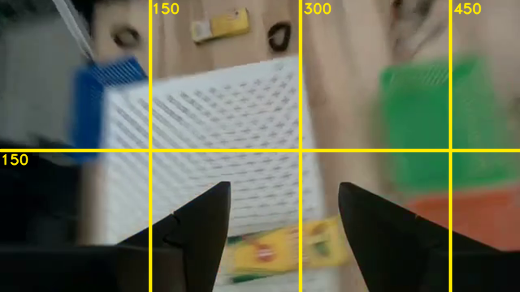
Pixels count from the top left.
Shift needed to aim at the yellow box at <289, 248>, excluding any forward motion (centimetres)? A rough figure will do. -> The move is 1 cm to the right and 9 cm down.
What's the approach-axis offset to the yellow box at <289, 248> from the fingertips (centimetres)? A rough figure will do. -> 7 cm along the approach axis.
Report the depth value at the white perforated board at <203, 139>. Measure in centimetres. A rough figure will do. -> It's 26 cm away.
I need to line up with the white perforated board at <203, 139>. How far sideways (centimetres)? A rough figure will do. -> 7 cm to the left.
